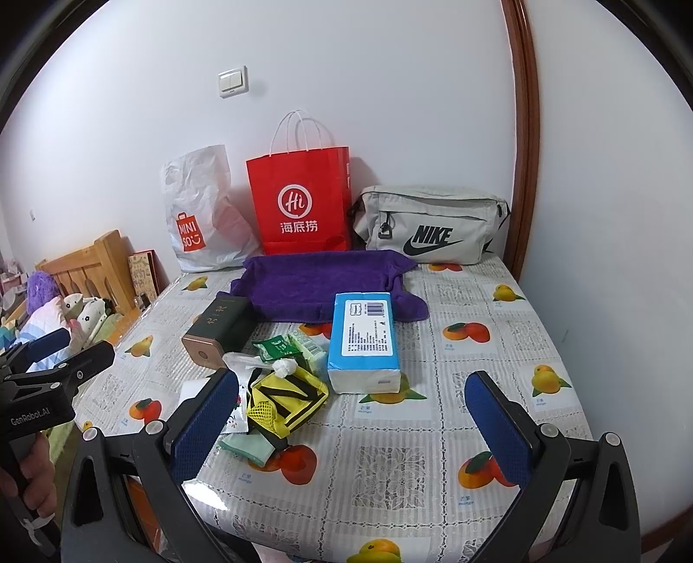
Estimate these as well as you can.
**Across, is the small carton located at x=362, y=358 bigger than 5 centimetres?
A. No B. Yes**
B

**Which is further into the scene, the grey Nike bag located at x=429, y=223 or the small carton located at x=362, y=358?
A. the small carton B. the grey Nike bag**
B

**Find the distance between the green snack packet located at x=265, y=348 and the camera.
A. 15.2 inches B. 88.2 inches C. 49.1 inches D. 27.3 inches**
A

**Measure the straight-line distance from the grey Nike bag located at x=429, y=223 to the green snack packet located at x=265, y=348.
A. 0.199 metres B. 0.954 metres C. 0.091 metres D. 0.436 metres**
D

